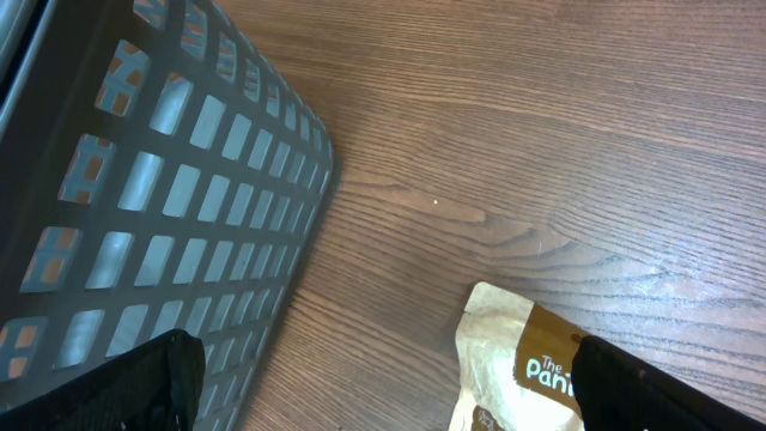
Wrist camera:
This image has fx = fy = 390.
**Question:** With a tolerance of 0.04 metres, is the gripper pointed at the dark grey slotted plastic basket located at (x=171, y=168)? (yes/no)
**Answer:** no

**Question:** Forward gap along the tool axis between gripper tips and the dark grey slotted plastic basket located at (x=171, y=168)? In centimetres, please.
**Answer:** 9.6

